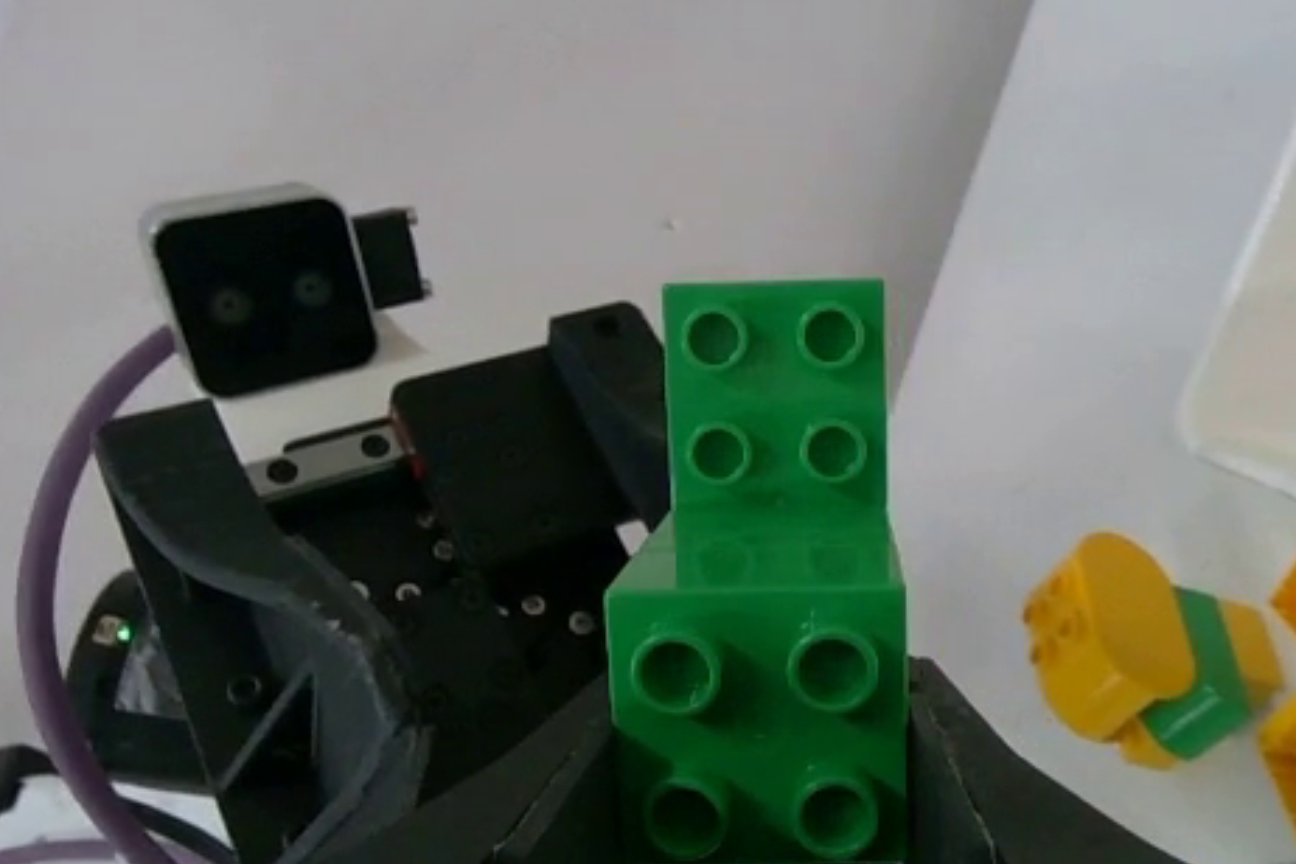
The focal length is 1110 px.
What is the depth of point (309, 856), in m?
0.171
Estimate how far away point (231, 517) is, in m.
0.202
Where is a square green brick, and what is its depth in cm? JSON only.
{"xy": [775, 366], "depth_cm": 15.5}
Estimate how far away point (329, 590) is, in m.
0.165
